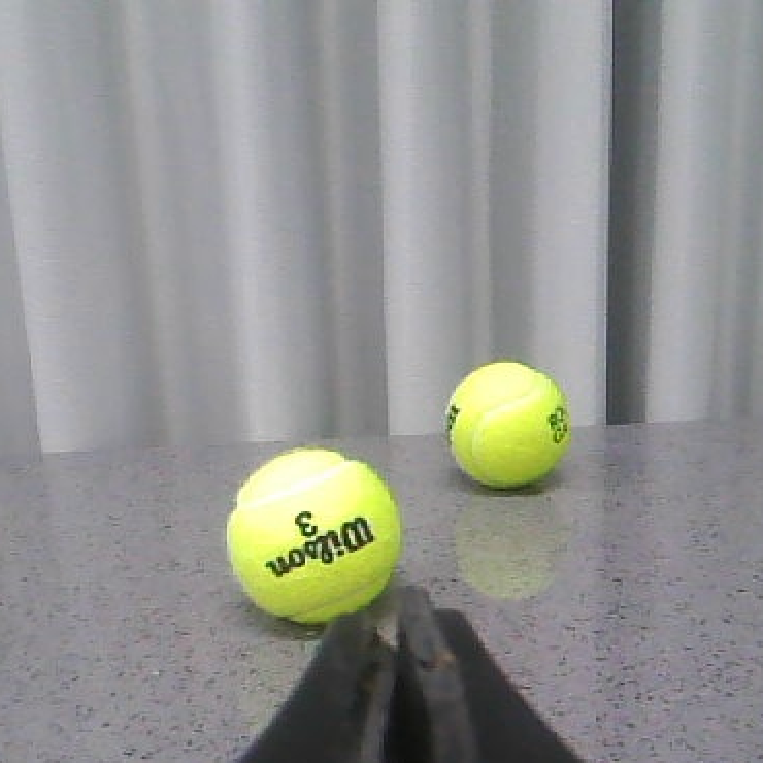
How wide should I open the fingers to get around the Wilson ball at (314, 535)? I'd put it at 0.066 meters.
What is the depth value of the Wilson ball at (314, 535)? About 0.372 meters from the camera.
